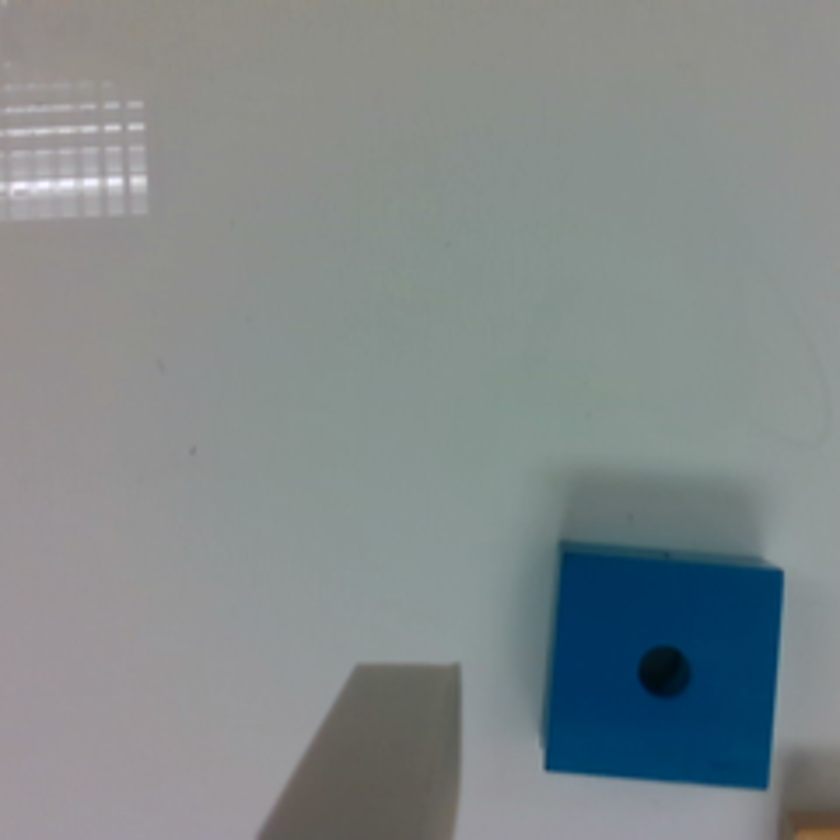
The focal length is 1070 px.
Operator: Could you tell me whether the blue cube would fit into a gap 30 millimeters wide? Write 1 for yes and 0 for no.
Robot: 0
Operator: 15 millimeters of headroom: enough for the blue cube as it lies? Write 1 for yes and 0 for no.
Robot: 0
